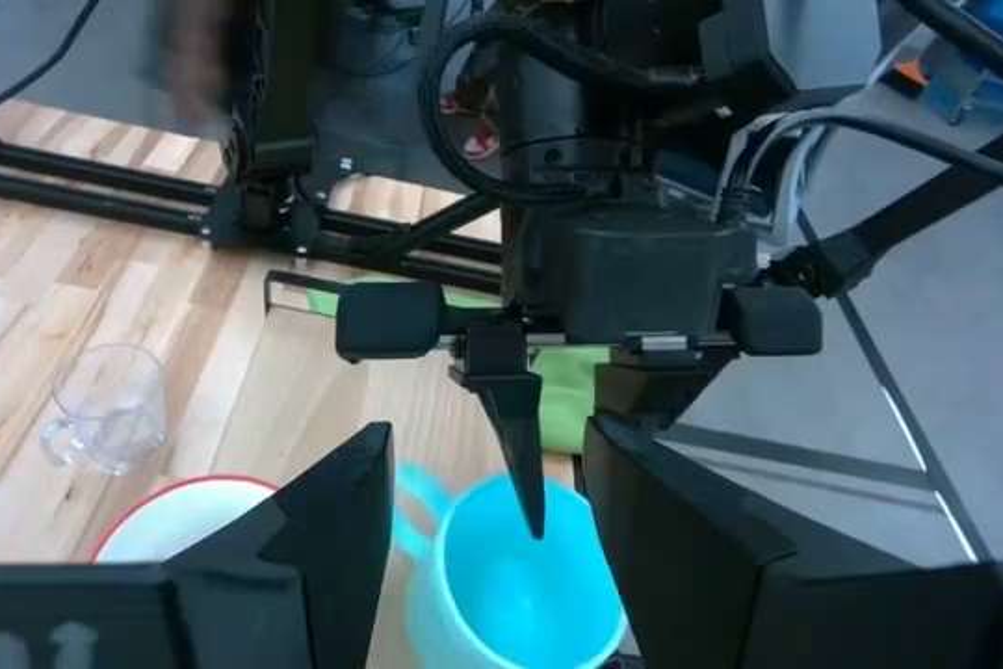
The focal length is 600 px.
Is the measured width of the mug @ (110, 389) above 20 cm? (Y/N) N.
The mug doesn't move. Which way, right or left, does the handle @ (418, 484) need to travel in the image to reach it? Left.
